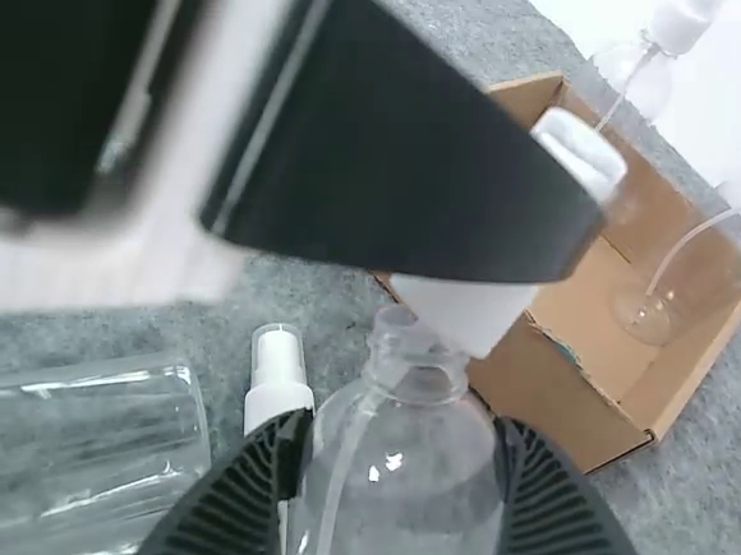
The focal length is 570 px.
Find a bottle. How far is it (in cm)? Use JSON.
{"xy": [396, 510], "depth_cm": 11.0}
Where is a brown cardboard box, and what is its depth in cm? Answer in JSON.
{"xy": [566, 373], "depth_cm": 20.5}
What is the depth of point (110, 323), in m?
0.200
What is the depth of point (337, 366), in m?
0.228
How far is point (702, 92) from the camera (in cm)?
41.9
